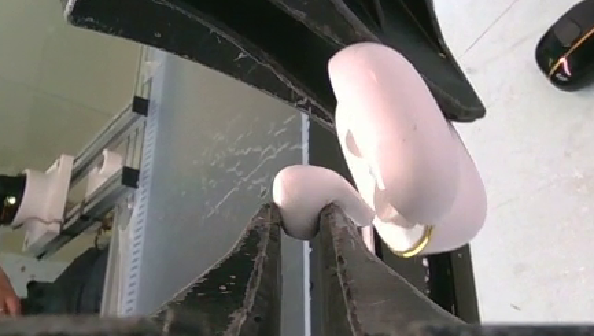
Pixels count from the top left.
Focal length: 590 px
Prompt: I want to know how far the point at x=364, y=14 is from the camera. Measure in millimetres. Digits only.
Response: 177

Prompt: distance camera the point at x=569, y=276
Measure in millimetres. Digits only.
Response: 321

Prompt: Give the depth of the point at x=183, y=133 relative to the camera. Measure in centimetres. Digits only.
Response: 78.7

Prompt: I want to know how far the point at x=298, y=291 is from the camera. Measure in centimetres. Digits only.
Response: 49.8

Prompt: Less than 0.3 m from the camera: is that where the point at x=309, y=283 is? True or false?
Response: false

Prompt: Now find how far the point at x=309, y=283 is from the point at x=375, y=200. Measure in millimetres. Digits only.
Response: 339

